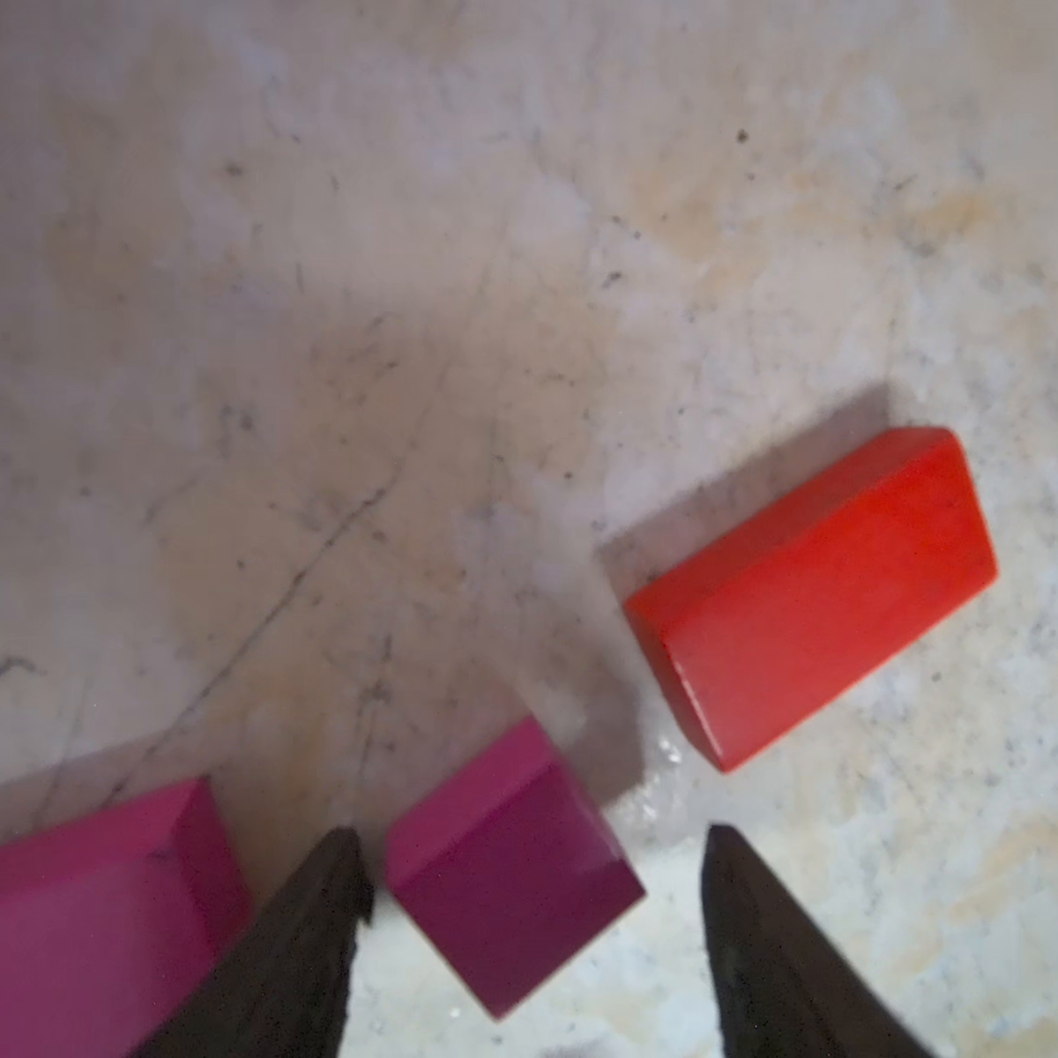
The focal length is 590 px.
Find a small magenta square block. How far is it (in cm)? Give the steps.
Location: (510, 875)
Endpoints: (427, 937), (591, 802)
Size in the image = sqrt((591 - 427)^2 + (937 - 802)^2) = 212 px
Actual size: about 3.1 cm
Depth = focal length * actual size / size in the image = 590 * 3.1 / 212 = 8.6 cm
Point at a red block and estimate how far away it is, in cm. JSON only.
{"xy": [838, 575], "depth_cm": 9.8}
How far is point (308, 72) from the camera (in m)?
0.082
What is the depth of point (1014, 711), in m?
0.127
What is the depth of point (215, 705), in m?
0.090
